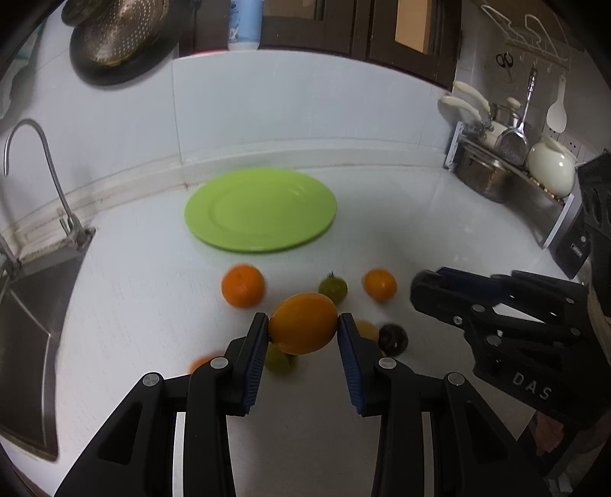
Suppose a person claims the big orange fruit near 304,323 is closer to the lens than the green fruit near 333,289. Is that person wrong or right?

right

Which of the mandarin near 243,287 or the big orange fruit near 304,323 could the wrist camera touch with a shorter straight move?

the big orange fruit

